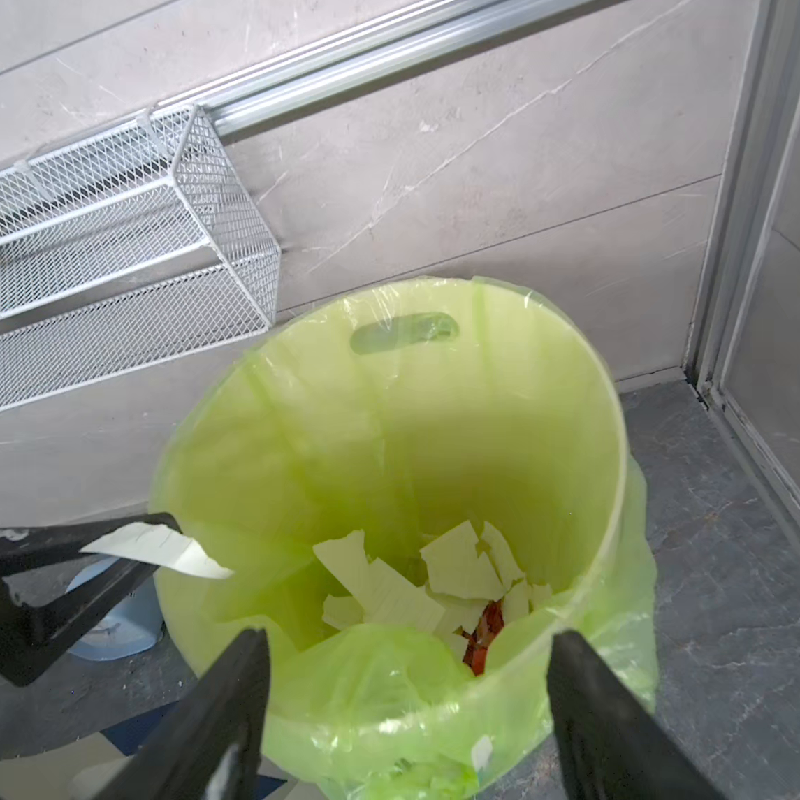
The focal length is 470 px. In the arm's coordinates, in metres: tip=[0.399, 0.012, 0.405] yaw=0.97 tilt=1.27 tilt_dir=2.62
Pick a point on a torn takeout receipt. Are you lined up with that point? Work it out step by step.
Torn takeout receipt: pixel (142, 542)
Spot straight below the gripper: (491, 757)
Offset right in the image ≈ -0.113 m
Offset up in the image ≈ 0.051 m
Image right, in the arm's axes = (cos(yaw), sin(yaw)) = (cos(0.97), sin(0.97)) = (0.565, 0.825)
Image up, in the arm's axes = (-sin(yaw), cos(yaw)) = (-0.825, 0.565)
Move = offset right × image right + offset up × image up = -0.113 × (0.565, 0.825) + 0.051 × (-0.825, 0.565) = (-0.106, -0.064) m
Goal = tip + move = (0.399, 0.012) + (-0.106, -0.064) = (0.293, -0.052) m
Distance to move = √((-0.106)² + (-0.064)²) = 0.124 m
Lined up (within 0.02 m)? 0.124 ≥ 0.02, so no
